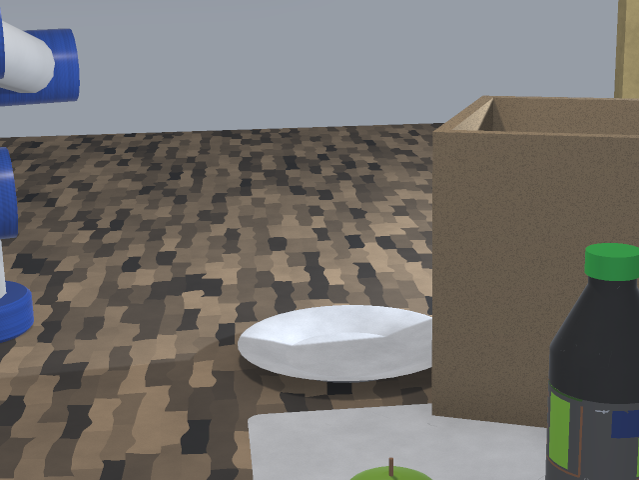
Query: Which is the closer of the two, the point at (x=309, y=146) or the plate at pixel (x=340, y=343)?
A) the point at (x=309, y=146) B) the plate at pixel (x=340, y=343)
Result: B) the plate at pixel (x=340, y=343)
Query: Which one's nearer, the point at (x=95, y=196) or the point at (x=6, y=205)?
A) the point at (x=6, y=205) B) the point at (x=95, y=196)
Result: A) the point at (x=6, y=205)
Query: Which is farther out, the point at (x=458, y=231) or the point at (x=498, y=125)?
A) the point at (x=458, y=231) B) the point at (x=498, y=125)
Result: B) the point at (x=498, y=125)
